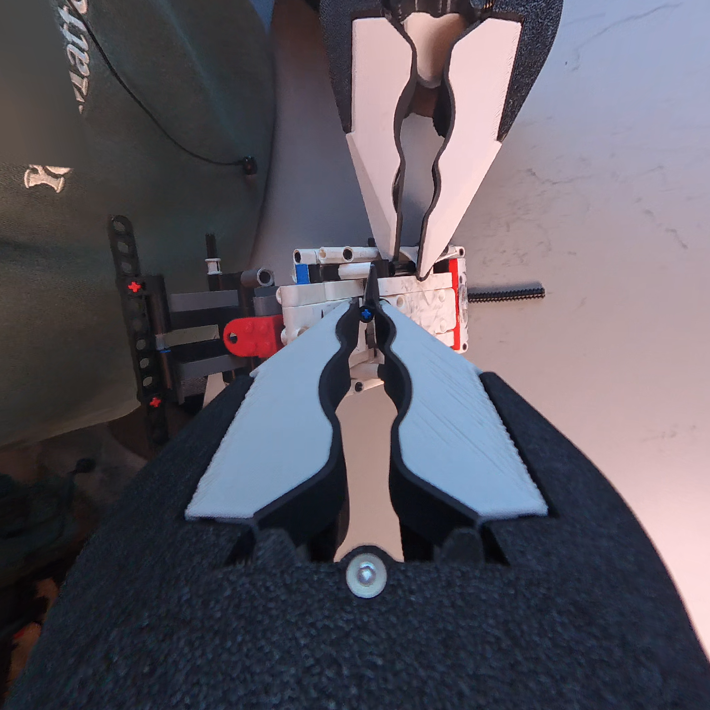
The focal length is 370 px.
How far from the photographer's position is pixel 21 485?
4.332ft

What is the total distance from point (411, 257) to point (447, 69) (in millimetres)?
76

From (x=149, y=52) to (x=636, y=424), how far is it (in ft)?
1.282

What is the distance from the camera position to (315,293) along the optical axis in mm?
145

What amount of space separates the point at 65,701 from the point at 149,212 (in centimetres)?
28.9

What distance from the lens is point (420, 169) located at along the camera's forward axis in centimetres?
27.5

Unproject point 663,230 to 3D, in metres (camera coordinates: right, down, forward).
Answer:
(0.186, -0.076, 0.208)

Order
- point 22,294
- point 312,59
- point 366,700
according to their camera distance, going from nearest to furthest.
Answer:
point 366,700 < point 22,294 < point 312,59

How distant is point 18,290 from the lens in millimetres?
235

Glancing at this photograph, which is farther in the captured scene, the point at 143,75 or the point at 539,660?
the point at 143,75

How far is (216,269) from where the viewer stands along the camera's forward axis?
182 mm

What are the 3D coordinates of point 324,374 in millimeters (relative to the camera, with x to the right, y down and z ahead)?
(-8, 4, 97)

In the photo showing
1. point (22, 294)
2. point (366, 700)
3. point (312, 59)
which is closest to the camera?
point (366, 700)

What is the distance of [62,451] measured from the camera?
1639 millimetres

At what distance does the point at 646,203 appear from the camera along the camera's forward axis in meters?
0.211

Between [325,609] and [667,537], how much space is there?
264 mm

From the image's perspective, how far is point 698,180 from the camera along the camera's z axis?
0.199 metres

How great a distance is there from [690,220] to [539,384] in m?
0.128

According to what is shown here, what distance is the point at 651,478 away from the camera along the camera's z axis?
218mm

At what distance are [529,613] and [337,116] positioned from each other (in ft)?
1.167

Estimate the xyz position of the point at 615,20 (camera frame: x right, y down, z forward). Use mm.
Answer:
(164, -211, 213)

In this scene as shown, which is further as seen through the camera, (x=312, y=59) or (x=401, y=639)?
(x=312, y=59)

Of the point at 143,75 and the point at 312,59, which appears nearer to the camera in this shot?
the point at 143,75
